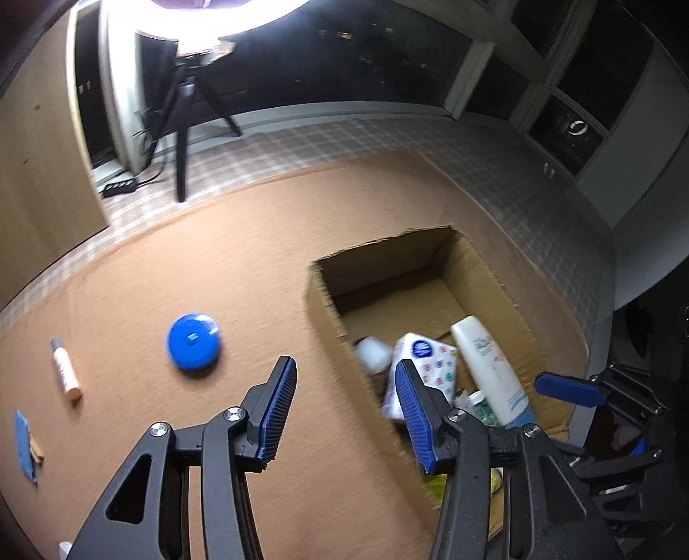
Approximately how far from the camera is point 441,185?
1.311 ft

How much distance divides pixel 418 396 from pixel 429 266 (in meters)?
0.223

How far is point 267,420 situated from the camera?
7.4 cm

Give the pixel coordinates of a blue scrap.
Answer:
[24,444]

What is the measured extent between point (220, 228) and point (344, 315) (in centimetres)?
16.4

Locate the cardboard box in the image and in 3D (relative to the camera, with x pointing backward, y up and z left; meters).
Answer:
(332, 328), at (-0.181, -0.025, 0.007)

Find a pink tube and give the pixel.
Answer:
(65, 367)

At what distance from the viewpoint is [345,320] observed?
236mm

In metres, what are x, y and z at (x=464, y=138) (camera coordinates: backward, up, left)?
(-0.581, 0.422, -0.337)

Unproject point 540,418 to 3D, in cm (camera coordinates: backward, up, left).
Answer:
(-19.6, -13.2, -20.7)

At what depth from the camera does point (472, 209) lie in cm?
38.7

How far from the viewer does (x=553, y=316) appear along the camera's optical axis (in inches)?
12.23

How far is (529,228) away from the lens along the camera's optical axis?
0.418 meters

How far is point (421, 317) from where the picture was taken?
0.832ft

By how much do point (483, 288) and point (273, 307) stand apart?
0.206 m

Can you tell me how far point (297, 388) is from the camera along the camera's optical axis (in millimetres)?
201

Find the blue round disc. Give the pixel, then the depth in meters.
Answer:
[194, 341], 0.189 meters

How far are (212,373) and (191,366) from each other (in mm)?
19

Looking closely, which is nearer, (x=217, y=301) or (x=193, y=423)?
(x=193, y=423)

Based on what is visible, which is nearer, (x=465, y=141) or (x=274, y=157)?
(x=274, y=157)

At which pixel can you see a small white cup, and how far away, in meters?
(373, 354), 0.204 meters
